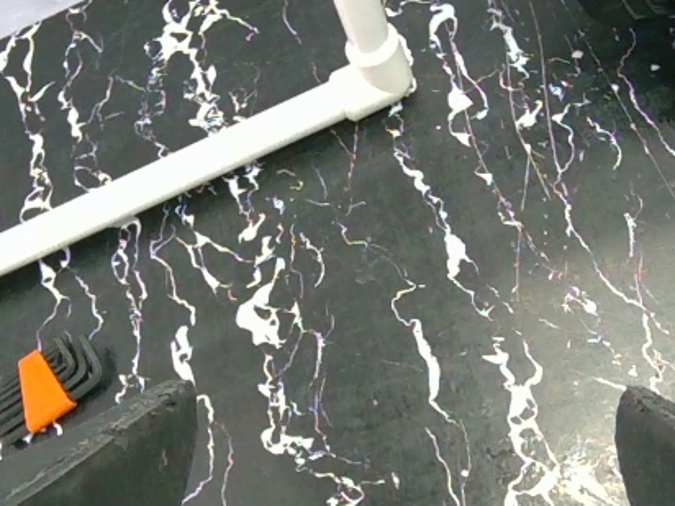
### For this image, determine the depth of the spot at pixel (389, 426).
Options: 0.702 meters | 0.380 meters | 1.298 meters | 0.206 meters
0.380 meters

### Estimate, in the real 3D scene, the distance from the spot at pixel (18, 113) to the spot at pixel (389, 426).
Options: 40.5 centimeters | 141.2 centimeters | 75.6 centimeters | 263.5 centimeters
40.5 centimeters

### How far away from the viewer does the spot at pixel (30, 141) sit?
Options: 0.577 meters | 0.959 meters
0.577 meters

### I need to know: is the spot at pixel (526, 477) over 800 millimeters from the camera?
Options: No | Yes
No

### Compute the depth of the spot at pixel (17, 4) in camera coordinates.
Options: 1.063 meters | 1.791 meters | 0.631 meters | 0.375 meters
0.631 meters

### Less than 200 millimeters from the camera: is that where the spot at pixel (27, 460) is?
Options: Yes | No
Yes

